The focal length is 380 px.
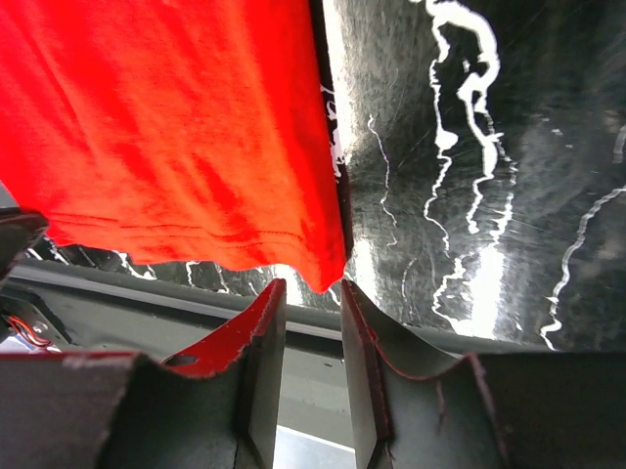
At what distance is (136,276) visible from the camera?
27.4 centimetres

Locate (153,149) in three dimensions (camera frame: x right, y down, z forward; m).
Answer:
(-0.077, -0.042, 0.178)

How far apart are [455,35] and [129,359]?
11.9 cm

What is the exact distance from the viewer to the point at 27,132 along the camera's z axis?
205mm

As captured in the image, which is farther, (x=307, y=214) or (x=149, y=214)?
(x=149, y=214)

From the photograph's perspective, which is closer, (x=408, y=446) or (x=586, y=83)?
(x=408, y=446)

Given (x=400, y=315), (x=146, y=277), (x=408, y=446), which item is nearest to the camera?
(x=408, y=446)

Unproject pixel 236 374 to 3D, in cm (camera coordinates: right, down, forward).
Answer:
(-1.3, 2.2, 6.2)

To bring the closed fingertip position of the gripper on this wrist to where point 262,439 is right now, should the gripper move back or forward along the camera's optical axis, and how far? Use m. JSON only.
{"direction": "back", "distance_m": 0.064}

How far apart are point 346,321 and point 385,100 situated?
0.248ft

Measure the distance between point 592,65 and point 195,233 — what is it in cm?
17.7

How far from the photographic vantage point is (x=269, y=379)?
0.311 ft

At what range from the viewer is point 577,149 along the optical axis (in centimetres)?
11.8

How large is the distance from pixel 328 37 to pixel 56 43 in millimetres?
119

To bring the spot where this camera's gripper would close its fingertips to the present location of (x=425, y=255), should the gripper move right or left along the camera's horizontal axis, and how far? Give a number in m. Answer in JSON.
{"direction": "right", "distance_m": 0.049}

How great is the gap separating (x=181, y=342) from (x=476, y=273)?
0.785ft

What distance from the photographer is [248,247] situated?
0.631 feet

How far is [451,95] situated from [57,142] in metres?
0.201

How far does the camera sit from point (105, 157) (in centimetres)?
18.5

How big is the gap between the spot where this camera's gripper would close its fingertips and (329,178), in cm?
4.5

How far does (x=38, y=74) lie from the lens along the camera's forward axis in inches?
7.03

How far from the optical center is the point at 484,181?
0.135 metres

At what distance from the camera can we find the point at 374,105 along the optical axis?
133 mm

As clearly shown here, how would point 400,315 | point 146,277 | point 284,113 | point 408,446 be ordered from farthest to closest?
point 146,277
point 400,315
point 284,113
point 408,446

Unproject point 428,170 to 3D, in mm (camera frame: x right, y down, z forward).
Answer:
(41, -25, 141)

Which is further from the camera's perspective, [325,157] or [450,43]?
[325,157]

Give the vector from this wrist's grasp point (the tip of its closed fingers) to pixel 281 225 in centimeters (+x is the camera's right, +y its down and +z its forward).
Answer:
(-1.5, -2.6, 3.0)
